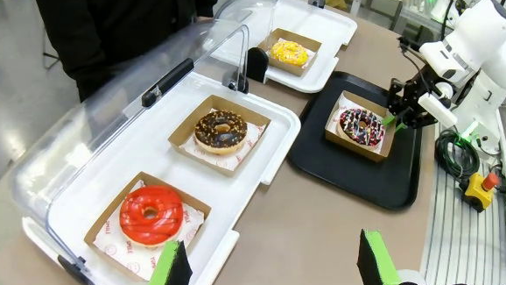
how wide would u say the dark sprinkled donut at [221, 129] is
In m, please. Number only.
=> 0.091
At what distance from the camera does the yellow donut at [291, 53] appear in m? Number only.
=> 0.715
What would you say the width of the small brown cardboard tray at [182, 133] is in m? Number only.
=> 0.131
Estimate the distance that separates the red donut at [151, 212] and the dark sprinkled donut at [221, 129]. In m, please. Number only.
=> 0.194
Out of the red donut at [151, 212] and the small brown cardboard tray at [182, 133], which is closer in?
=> red donut
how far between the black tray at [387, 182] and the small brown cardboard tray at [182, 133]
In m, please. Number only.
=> 0.378
